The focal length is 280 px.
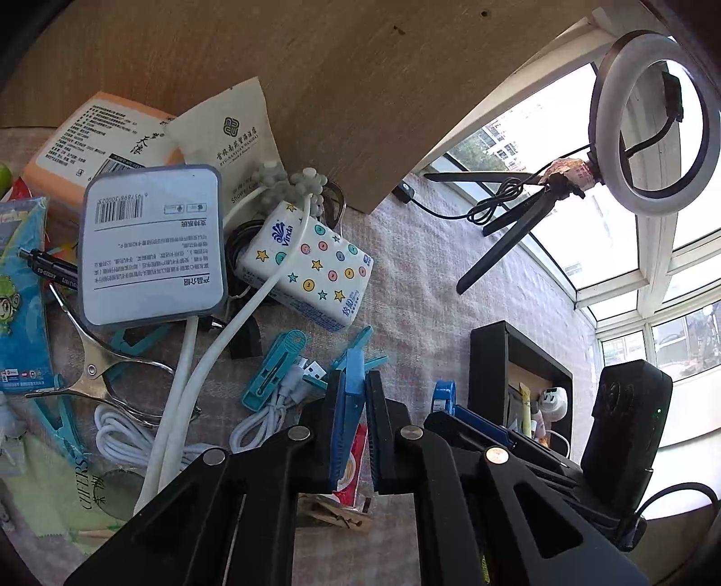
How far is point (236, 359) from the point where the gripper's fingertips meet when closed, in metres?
0.077

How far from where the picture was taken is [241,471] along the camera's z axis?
0.062 m

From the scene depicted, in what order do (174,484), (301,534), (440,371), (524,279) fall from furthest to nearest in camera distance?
(524,279) > (440,371) > (301,534) > (174,484)

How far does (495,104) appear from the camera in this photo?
210 millimetres

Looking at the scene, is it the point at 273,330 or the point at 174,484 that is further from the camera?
the point at 273,330

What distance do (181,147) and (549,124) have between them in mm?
450

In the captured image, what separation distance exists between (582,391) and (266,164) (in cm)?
105.6

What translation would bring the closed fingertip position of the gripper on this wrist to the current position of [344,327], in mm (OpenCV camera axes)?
(-7, -22, 34)

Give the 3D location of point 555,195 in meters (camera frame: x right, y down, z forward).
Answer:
(0.223, -0.124, 0.232)

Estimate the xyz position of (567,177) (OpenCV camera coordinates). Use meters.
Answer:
(0.225, -0.137, 0.207)

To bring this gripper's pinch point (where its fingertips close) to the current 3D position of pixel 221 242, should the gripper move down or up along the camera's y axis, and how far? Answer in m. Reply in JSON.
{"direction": "up", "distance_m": 0.062}

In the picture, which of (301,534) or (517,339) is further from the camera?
(517,339)

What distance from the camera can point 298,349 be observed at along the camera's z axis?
15.4cm

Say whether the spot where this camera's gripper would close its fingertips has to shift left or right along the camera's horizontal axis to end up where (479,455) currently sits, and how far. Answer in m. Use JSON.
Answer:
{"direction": "right", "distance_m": 0.037}

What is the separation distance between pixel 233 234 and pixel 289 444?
0.447 feet

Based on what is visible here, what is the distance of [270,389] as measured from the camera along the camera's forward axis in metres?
0.148

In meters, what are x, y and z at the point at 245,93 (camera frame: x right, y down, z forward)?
(-0.070, -0.134, 0.125)

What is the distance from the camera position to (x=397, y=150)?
7.55 inches

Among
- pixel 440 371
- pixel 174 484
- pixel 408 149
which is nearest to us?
pixel 174 484

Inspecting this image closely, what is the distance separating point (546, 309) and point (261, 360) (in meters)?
0.619

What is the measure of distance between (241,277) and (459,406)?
18.1cm

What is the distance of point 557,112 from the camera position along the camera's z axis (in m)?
0.239

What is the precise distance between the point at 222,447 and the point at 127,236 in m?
0.124

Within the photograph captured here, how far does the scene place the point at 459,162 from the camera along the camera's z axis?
14.41 inches

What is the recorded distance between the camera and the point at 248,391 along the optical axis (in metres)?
0.144

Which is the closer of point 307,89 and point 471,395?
point 307,89

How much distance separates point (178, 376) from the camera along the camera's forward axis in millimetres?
104
